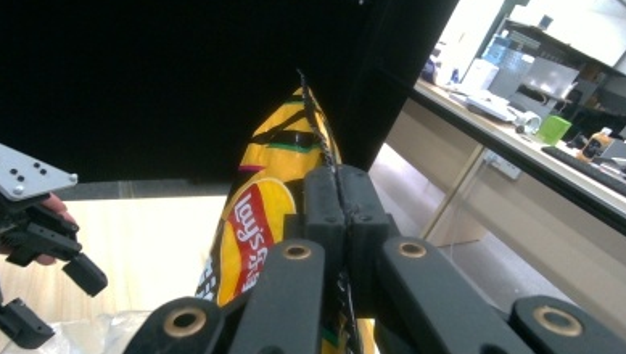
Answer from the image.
Please verify whether the lens is less than 10 ft from the surface at (359, 49).
A: No
B: Yes
Answer:
B
Measure the straight-line distance from the surface at (507, 263) to the surface at (403, 39).
A: 5.0 ft
B: 2.5 ft
Answer:
A
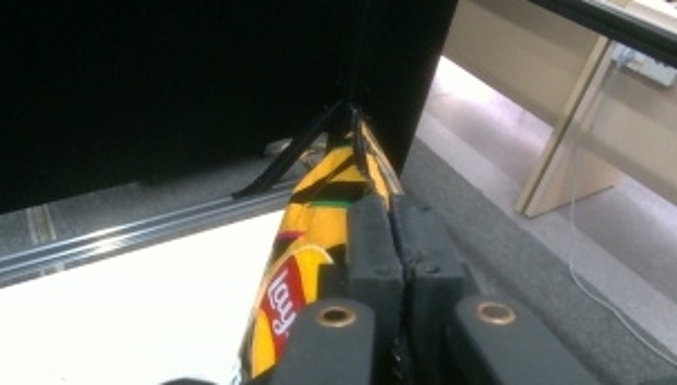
Please verify whether the lens is less than 9 ft from the surface at (59, 130).
A: No
B: Yes
Answer:
B
Measure the straight-line distance from the surface at (94, 151) to the surface at (492, 70).
A: 4.2 ft
B: 7.1 ft
Answer:
A
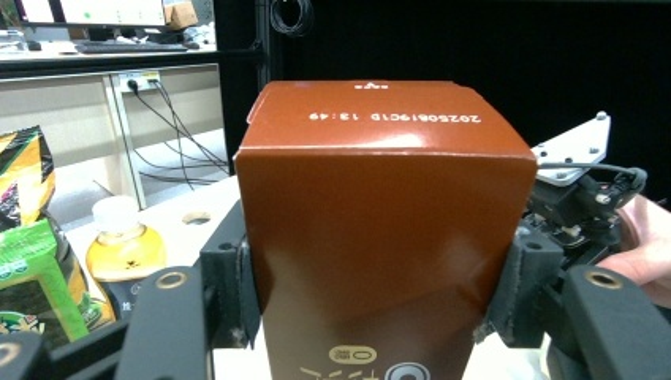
Please verify whether the lens is less than 0.11 ft from the carton @ (380, 238).
A: No
B: Yes
Answer:
A
Measure the straight-line distance from the surface at (236, 311) to the surface at (136, 76).
A: 3.4 ft
B: 5.6 ft
C: 2.0 ft
D: 9.2 ft
Answer:
B
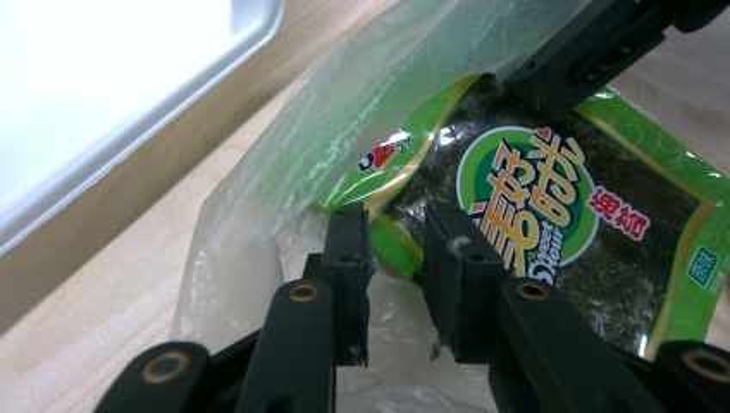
Please verify whether the lens is less than 1 ft from the surface at (288, 141).
A: No
B: Yes
Answer:
B
Measure the straight-line distance from the surface at (403, 357) to the green seaweed packet @ (551, 224).
A: 0.1 ft
B: 0.2 ft
Answer:
B
